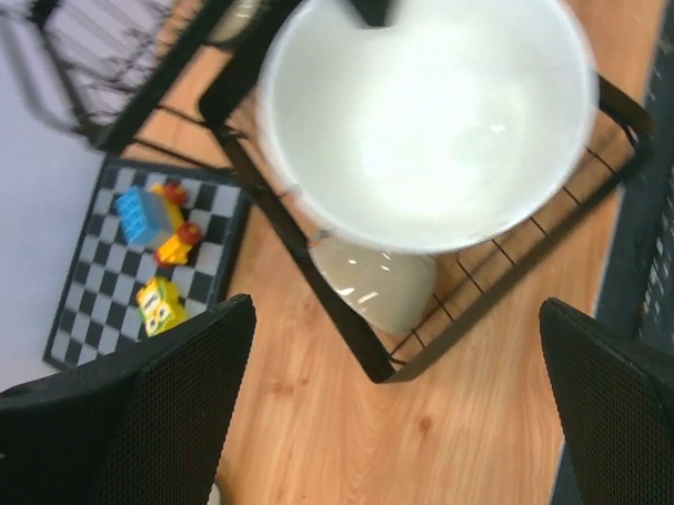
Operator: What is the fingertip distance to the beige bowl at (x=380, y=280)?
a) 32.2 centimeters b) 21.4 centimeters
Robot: b
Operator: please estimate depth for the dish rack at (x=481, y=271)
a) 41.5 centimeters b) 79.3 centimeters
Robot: a
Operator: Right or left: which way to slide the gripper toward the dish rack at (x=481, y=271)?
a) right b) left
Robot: a
